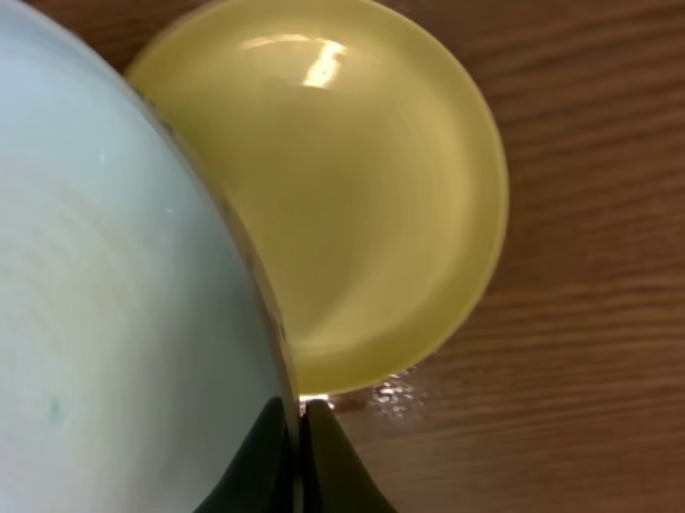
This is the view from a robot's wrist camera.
How far is the blue plate @ (30, 271) from me, looking through this camera? Tell me briefly.
Approximately 4.5 inches.

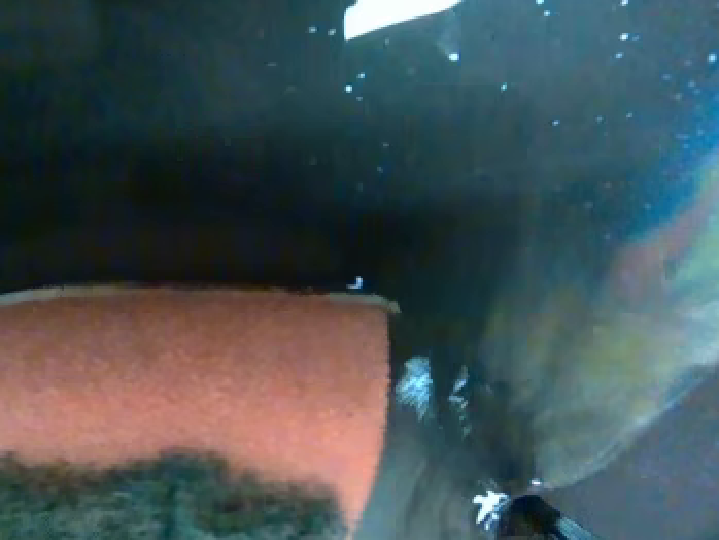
How far is the sponge @ (120, 392) from me, looking through this camera? Tell me briefly.
Approximately 2.4 inches.

